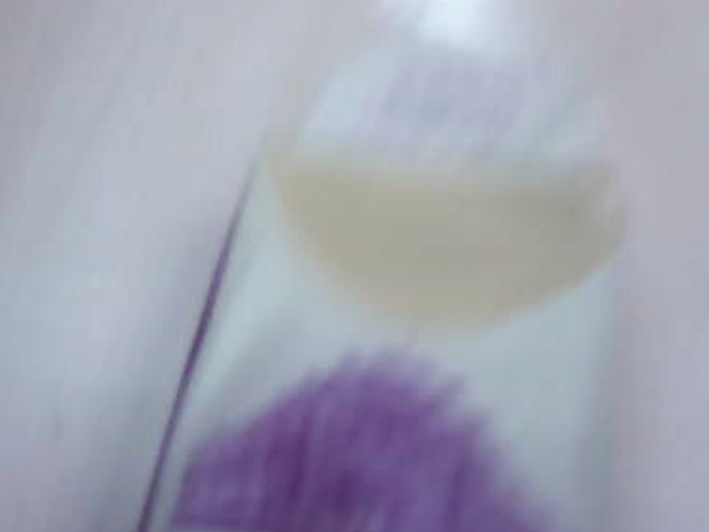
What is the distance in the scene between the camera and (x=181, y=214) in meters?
0.147

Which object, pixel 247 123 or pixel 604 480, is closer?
pixel 604 480

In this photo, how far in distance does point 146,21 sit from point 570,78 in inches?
3.24

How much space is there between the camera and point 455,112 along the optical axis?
125 millimetres

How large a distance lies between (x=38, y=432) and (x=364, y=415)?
5.7 cm

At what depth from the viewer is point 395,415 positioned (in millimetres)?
100

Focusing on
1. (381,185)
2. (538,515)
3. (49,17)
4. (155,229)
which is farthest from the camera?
(49,17)

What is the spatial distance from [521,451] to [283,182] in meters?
0.049

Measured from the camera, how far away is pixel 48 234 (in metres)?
0.146

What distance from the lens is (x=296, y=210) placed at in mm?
117

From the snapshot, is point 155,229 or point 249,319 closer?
point 249,319

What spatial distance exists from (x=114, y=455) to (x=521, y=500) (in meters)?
0.063

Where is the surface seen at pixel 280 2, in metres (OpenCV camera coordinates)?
(-0.015, -0.052, 0.171)

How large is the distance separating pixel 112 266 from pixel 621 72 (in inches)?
3.85

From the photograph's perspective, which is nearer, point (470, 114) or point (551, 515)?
point (551, 515)

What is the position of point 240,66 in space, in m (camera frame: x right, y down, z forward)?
(-0.022, -0.038, 0.163)

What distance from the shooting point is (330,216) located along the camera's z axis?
11.6cm

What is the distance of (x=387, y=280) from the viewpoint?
0.359 feet

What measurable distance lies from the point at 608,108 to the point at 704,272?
0.116 ft

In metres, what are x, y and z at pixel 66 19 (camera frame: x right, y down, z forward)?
(-0.057, -0.048, 0.170)

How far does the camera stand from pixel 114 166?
15.2 cm

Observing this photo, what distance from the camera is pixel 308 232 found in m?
0.114

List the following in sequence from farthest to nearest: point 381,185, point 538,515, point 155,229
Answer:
point 155,229
point 381,185
point 538,515
